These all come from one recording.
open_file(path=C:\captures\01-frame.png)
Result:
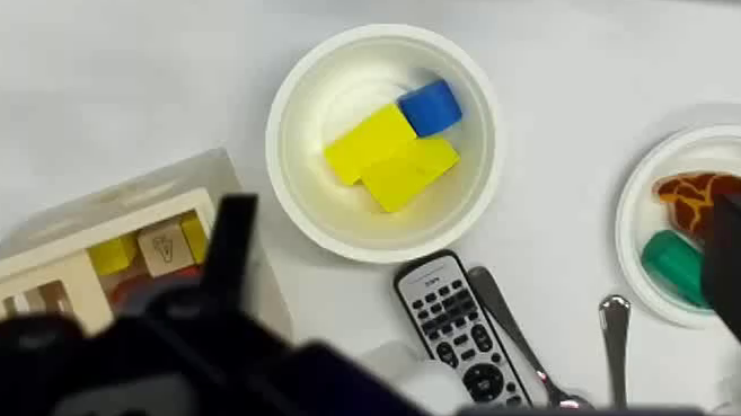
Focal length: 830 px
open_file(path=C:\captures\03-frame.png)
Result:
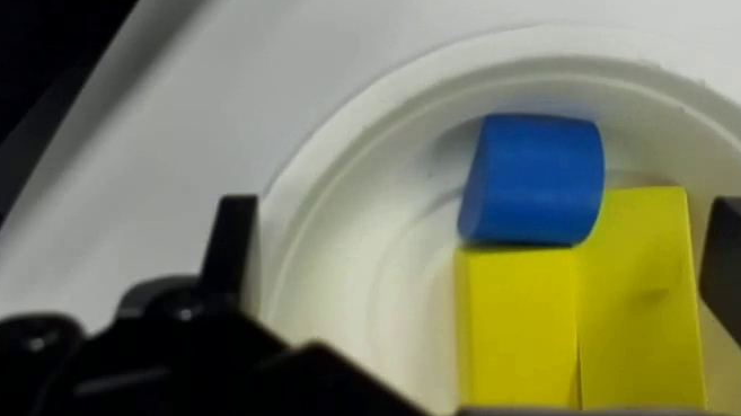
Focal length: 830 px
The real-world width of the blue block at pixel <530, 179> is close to 3.4 centimeters.
